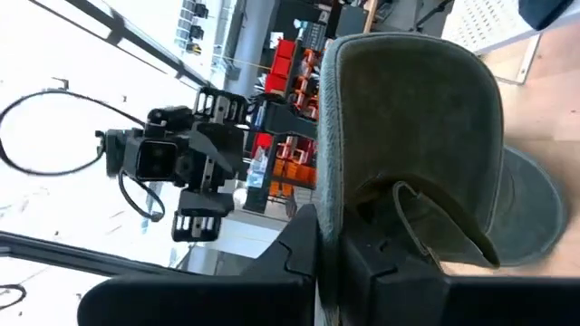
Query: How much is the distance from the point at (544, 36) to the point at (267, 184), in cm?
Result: I get 243.4cm.
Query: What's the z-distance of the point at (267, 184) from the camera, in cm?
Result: Looks like 276.5cm.
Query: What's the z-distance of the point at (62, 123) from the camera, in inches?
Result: Somewhere near 101.5in.
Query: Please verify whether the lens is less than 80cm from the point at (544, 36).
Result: yes
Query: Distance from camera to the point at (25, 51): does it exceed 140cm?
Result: yes
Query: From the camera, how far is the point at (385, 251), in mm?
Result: About 67mm from the camera.
